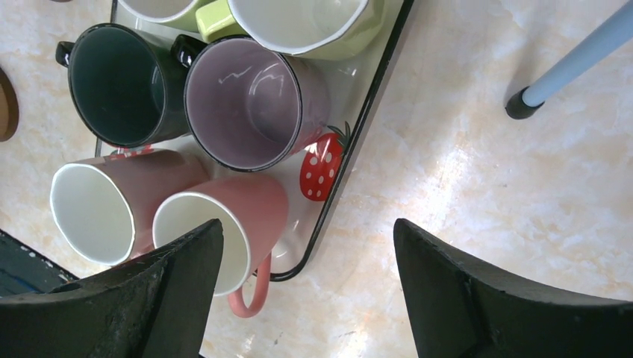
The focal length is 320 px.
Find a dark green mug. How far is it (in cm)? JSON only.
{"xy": [126, 76], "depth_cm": 28.0}
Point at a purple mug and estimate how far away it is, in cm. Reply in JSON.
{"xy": [256, 92], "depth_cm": 28.9}
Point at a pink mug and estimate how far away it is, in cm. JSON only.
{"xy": [242, 199], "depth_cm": 23.9}
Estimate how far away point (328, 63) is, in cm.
27.7
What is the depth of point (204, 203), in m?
0.230
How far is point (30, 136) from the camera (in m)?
0.405
